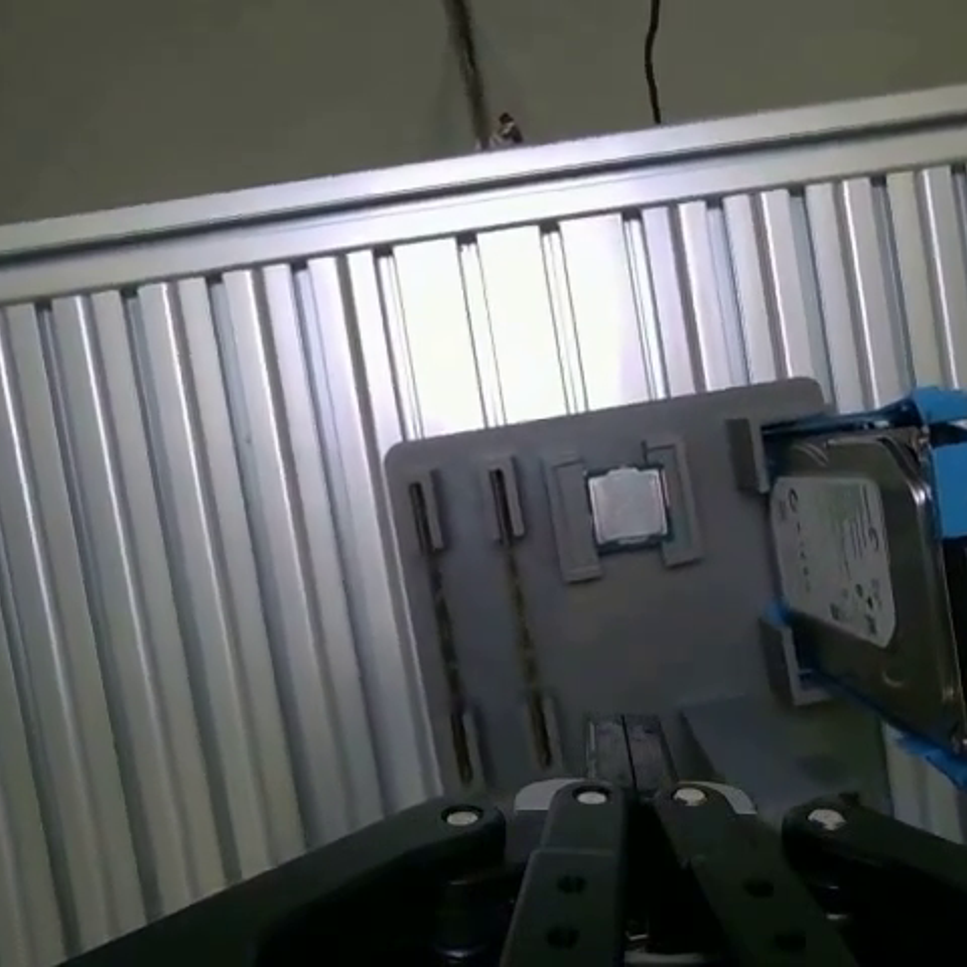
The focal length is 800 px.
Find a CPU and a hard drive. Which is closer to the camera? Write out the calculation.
CPU: pixel (625, 510), depth ≈ 35.7 cm
Hard drive: pixel (867, 585), depth ≈ 27.0 cm
Depths: 27.0 < 35.7
Closer to the camera: hard drive
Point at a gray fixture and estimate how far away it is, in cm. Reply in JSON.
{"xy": [696, 653], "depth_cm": 37.1}
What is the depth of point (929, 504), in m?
0.225
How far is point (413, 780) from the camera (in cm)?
37.8
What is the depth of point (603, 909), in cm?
8.1
